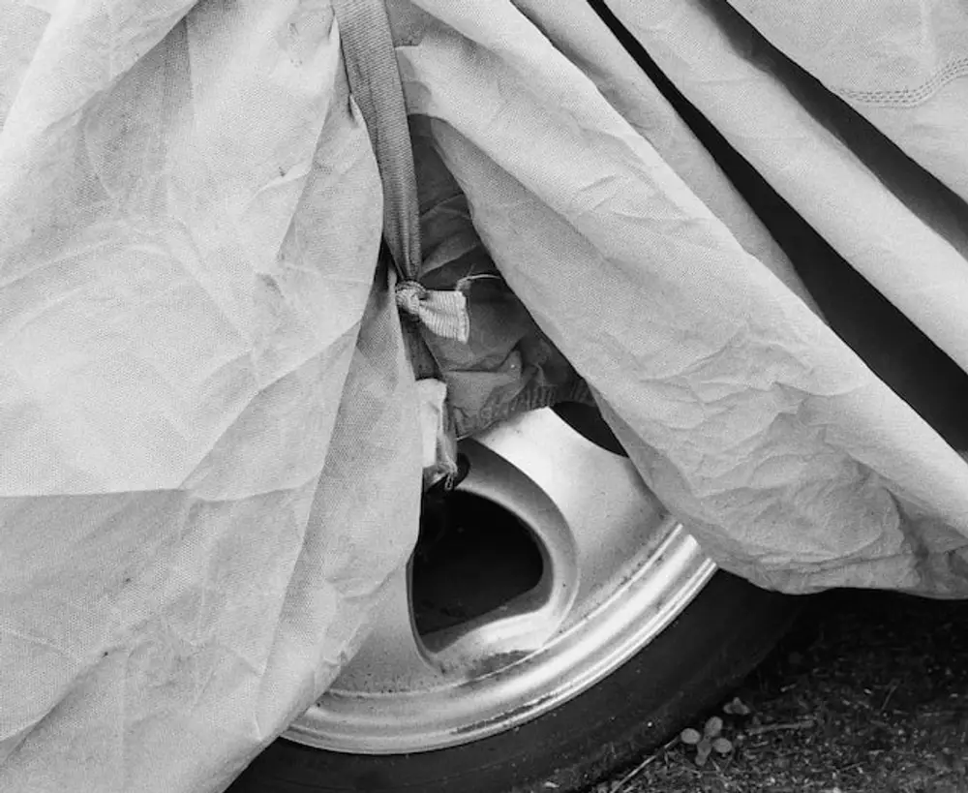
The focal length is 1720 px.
[request] I'd like to know the width of the wheel spoke at <583, 496>. [centimetres]
[reply] 6.3 centimetres
[request] When you look at this photo, can you tell me which of the two, the fabric tie at <436, 309> or the rim lip at <524, 674>, is positioned farther away from the camera that took it?
[reply] the rim lip
[request] If I'm looking through this camera, how far away is the silver wheel rim at <533, 630>, in centimetres?
[reply] 93.8 centimetres
[request] What's the distance from my viewpoint to the wheel spoke at <583, 496>, in centimetres?
[reply] 92.3 centimetres
